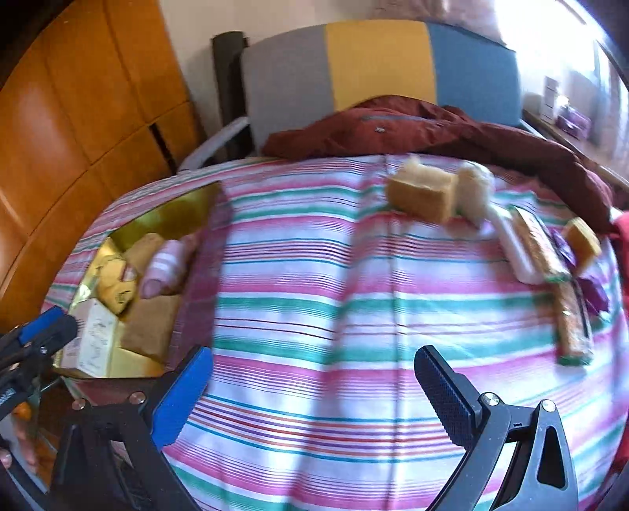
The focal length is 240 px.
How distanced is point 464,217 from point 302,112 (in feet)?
2.66

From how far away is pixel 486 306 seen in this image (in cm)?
18.0

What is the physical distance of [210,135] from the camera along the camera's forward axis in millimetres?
1213

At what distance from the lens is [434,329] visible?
17.8 cm

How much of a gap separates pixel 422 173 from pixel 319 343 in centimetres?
20.4

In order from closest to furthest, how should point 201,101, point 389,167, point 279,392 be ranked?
point 279,392
point 389,167
point 201,101

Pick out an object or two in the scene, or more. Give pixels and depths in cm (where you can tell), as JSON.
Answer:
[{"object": "tan sponge", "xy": [423, 193], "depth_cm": 22.2}, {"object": "tray", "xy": [177, 210], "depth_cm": 32.9}, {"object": "small yellow block", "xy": [581, 239]}, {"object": "maroon jacket", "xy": [432, 125], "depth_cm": 32.3}, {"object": "white bar", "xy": [511, 244], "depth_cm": 18.6}, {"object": "white fluffy roll", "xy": [474, 191], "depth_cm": 20.6}]

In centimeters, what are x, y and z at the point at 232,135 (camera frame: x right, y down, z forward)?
(-31.1, -54.0, 78.6)

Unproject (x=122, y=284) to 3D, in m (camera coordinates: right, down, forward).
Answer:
(-0.256, 0.012, 0.249)

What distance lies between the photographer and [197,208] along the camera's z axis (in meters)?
0.33

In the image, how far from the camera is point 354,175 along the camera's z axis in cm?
34.5

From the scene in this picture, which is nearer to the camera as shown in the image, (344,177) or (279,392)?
(279,392)

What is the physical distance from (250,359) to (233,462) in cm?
9.1

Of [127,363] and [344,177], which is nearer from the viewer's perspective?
[127,363]

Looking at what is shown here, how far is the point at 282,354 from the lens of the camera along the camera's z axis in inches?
7.54

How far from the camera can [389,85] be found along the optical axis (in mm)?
623

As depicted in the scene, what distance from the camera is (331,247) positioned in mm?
258

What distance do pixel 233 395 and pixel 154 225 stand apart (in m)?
0.32
